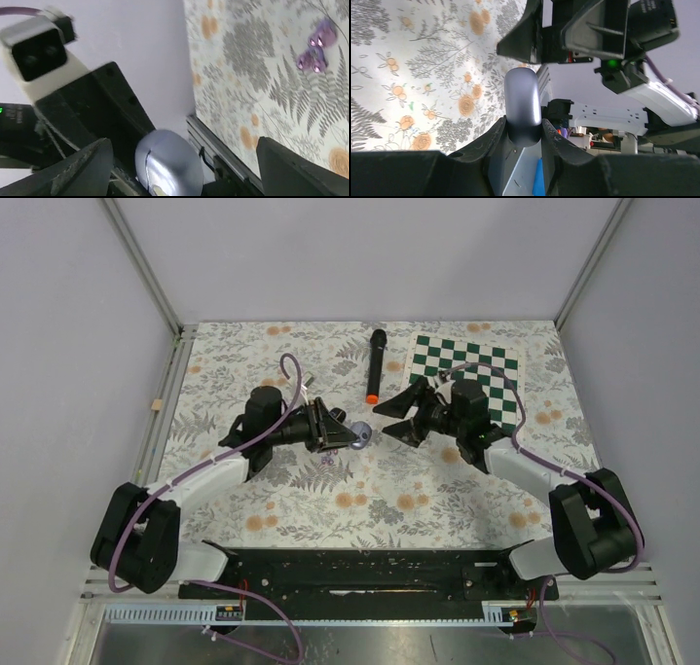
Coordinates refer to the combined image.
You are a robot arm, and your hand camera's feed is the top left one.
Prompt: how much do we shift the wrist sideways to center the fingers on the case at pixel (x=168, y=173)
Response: 9 millimeters to the left.

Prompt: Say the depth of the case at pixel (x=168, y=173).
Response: 170 millimeters.

